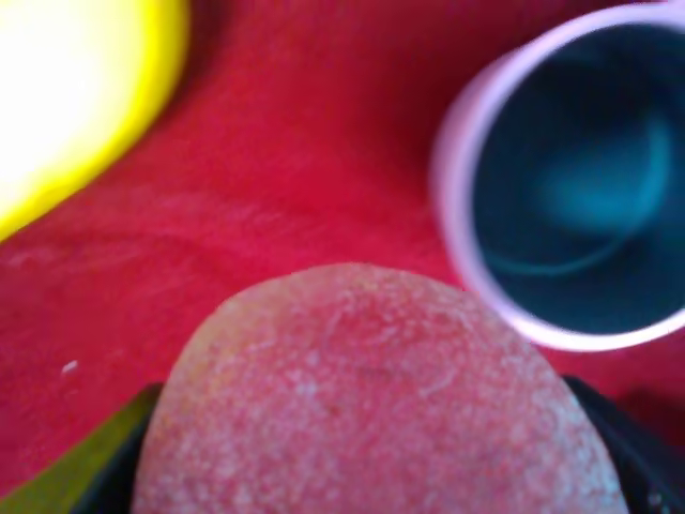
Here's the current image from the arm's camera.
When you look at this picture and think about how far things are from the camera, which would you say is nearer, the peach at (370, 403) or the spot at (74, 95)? The peach.
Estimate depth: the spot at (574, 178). Approximately 220 mm.
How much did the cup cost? Can't tell from the photo.
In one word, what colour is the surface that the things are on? Red
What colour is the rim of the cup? The rim of the cup is pale pink.
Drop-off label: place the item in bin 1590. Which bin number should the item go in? Bin 1590
